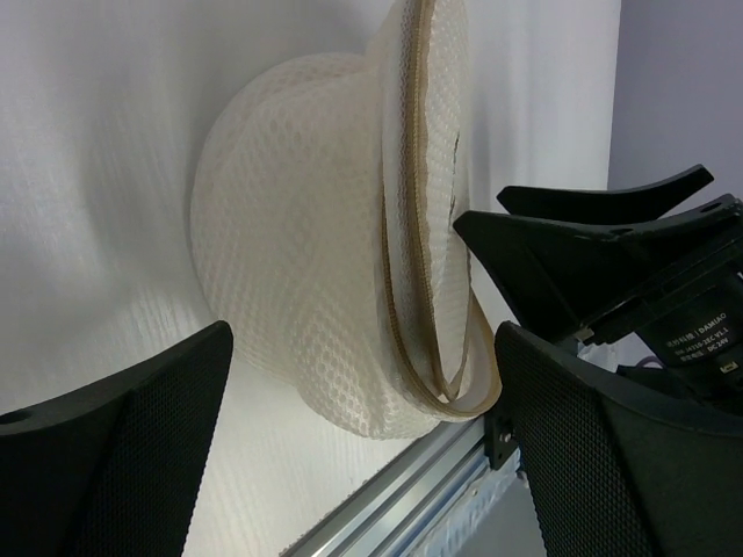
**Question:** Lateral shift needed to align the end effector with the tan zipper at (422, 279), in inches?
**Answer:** 0.7 inches right

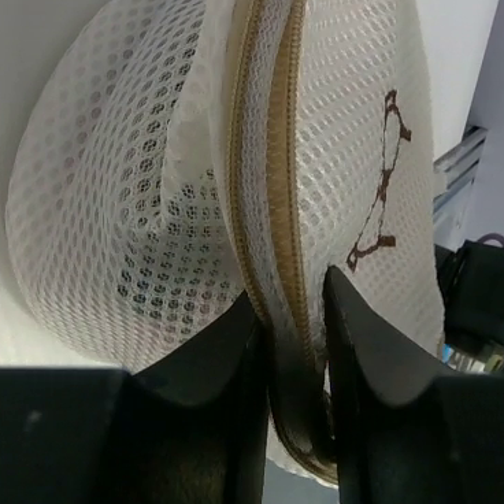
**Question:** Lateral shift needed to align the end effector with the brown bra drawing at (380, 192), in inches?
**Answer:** 1.0 inches right

